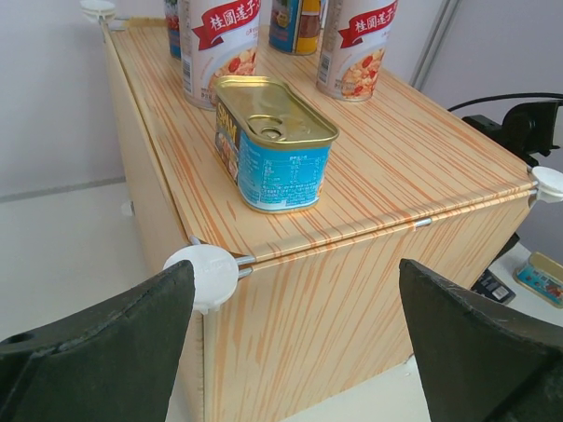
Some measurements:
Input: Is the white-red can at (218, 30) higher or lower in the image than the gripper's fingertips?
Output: Higher.
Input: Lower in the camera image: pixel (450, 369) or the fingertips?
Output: Pixel (450, 369).
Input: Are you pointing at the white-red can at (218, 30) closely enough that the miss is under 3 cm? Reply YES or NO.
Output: NO.
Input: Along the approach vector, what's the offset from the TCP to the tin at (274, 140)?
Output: 7.6 cm.
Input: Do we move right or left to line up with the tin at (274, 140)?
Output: Left.
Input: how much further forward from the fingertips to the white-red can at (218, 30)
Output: 21.1 cm.
